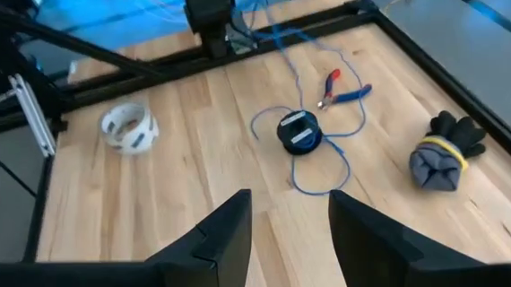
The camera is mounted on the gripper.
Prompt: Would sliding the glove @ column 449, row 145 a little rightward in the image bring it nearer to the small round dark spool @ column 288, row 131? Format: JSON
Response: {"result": "no"}

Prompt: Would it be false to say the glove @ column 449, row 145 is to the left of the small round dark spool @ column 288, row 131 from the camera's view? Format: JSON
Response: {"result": "yes"}

